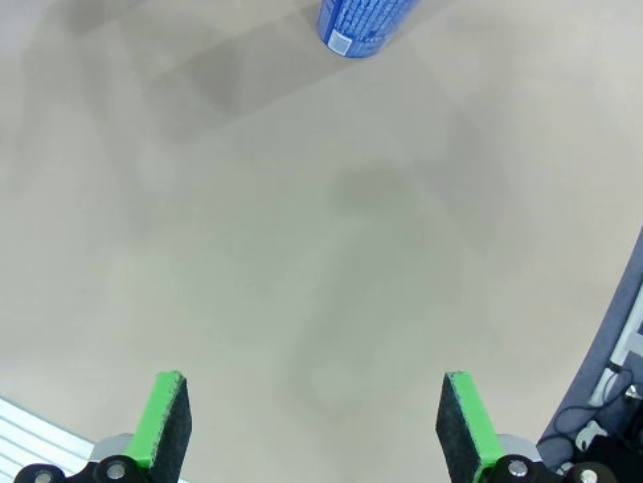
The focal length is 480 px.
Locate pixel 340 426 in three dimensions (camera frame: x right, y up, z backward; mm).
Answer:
(15, -146, -359)

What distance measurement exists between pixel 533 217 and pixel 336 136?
0.16 meters

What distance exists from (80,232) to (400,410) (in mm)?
283

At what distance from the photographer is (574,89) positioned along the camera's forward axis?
0.34 m

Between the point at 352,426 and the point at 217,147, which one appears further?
the point at 352,426

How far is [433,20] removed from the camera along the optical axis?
0.33 m

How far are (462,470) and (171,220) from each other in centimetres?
27.5

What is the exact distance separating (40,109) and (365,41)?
0.24 m

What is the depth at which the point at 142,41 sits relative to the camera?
314 mm

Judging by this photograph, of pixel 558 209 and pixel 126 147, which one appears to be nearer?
pixel 126 147

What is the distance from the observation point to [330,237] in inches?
13.35

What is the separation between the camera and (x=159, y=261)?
333mm

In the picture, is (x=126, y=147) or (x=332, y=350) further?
(x=332, y=350)

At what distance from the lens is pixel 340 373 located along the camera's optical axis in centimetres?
35.3

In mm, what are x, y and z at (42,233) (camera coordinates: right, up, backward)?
(-213, 9, -325)

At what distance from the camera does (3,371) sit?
33.5 cm

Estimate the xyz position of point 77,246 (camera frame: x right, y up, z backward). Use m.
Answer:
(-0.183, -0.002, -0.328)

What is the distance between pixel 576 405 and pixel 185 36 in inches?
59.63

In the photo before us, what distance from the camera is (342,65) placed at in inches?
12.80

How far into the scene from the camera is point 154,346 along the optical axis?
1.117 feet

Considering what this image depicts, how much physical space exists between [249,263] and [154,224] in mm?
75
